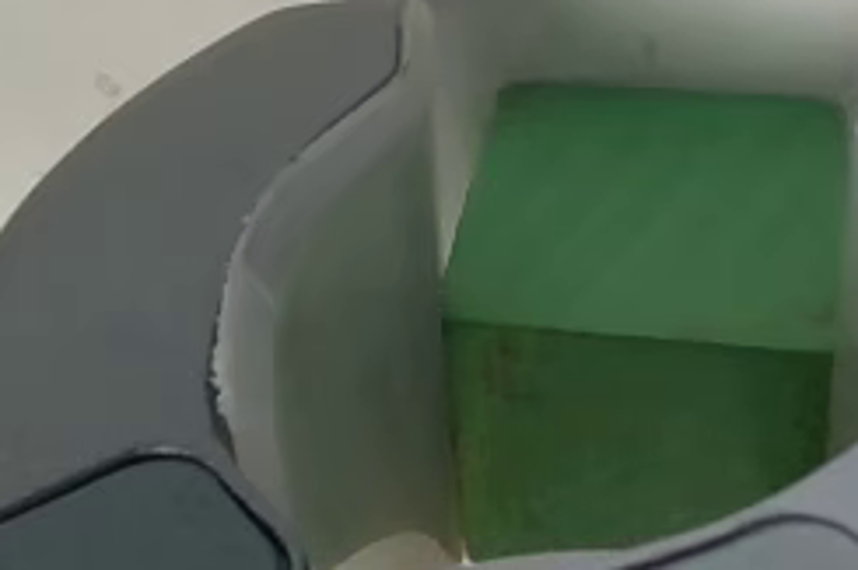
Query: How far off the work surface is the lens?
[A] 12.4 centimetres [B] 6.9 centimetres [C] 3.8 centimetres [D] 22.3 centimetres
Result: A
